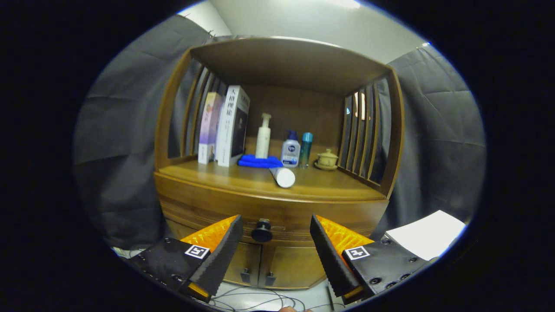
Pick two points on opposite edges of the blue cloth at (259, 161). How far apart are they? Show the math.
Physical size: about 13.3 cm
Edges: (239, 160), (282, 163)
Apparent size = sqrt((282 - 239)^2 + (163 - 160)^2) = 43 px
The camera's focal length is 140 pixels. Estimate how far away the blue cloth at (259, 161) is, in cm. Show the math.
Depth = focal length * physical size / apparent size = 140 * 13.3 / 43 = 43.3 cm
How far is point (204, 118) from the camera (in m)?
0.346
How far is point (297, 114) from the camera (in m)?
0.558
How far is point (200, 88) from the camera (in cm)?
33.9
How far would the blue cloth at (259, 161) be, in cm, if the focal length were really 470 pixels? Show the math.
Depth = focal length * physical size / apparent size = 470 * 13.3 / 43 = 145.4 cm
